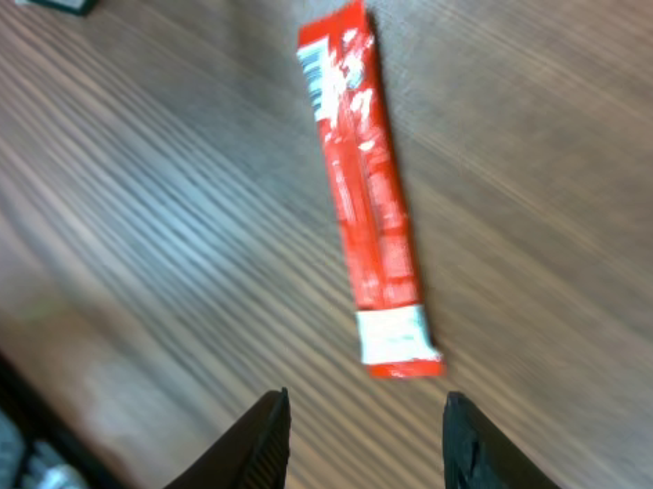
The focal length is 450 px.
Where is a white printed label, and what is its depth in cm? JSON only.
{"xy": [394, 343], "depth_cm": 19.2}
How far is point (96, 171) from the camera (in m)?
0.255
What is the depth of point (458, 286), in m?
0.185
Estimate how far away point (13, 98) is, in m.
0.273
